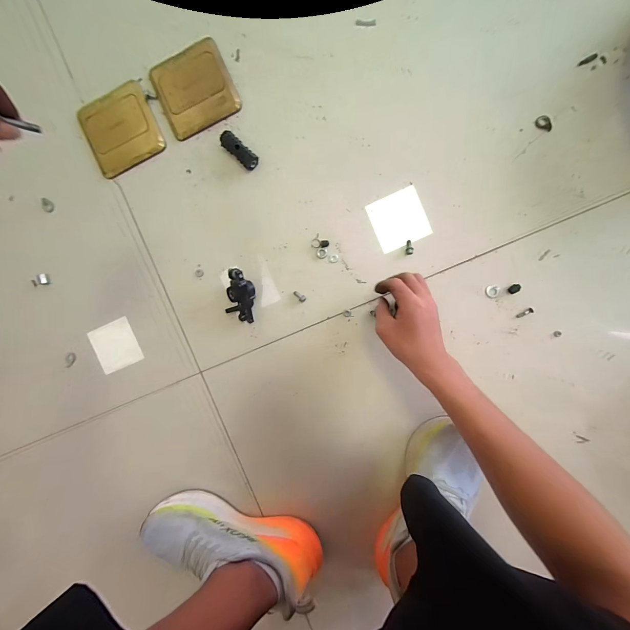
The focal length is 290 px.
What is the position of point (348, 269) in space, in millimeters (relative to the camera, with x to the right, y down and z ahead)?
(52, -72, 450)

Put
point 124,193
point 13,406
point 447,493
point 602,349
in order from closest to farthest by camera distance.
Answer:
point 447,493
point 602,349
point 124,193
point 13,406

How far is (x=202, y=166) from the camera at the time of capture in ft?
1.51

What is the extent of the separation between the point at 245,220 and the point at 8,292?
2.422ft

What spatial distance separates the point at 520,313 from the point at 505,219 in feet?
0.46

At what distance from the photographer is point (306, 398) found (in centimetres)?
46.8

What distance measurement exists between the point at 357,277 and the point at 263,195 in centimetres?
19.7

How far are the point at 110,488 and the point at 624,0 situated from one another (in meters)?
1.11

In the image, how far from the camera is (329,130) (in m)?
0.44

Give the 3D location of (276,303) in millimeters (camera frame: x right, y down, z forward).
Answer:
(-61, -18, 462)

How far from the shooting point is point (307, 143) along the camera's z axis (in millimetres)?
442

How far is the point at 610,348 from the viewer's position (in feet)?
1.38

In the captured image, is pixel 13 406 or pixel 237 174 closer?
pixel 237 174

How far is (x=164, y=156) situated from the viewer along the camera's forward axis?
18.43 inches

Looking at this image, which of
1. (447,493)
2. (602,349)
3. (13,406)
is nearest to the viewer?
(447,493)

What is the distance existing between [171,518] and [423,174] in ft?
2.12

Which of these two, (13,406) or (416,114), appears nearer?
(416,114)

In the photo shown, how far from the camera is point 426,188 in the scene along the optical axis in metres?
0.43

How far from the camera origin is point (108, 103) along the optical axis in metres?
0.46

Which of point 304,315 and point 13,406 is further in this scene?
point 13,406

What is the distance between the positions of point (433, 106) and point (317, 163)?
0.608 ft

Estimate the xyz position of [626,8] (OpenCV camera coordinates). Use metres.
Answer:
(0.427, -0.419, 0.394)

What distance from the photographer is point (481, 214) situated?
0.43m
